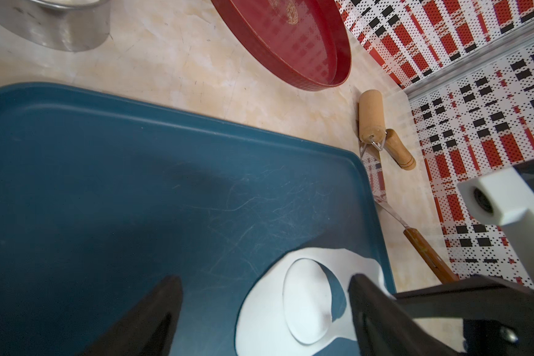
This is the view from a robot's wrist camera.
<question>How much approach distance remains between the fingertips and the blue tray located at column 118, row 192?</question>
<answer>about 4.6 centimetres</answer>
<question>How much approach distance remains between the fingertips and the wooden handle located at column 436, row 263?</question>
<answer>about 11.7 centimetres</answer>
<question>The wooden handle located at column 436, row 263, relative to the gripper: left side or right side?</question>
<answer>right</answer>
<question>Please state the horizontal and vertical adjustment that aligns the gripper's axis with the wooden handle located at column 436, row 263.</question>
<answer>right: 21.6 centimetres / down: 12.5 centimetres</answer>
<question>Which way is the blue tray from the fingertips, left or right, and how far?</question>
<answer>left: 9.0 centimetres</answer>
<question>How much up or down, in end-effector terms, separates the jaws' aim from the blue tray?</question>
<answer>up: 1.9 centimetres</answer>
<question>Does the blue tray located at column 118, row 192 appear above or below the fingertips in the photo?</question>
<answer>above</answer>
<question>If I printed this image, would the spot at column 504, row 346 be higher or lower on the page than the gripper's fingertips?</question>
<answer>lower</answer>
